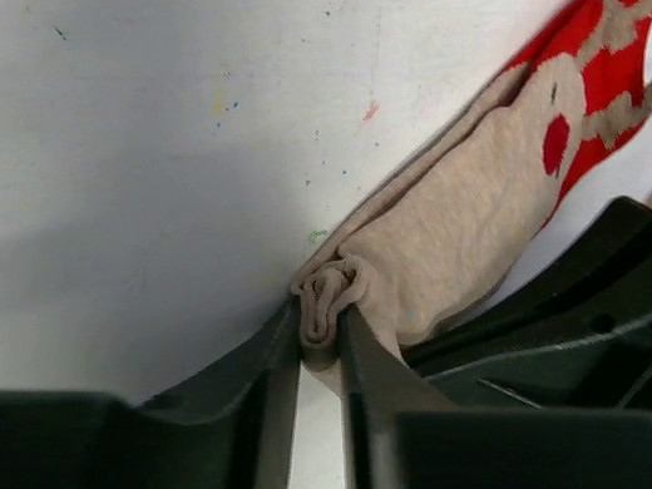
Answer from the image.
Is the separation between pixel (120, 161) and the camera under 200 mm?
yes
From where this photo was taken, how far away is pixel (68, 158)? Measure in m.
about 0.095 m
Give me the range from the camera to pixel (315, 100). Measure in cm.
about 12.5 cm
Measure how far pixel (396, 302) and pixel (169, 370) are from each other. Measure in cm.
about 7.2 cm
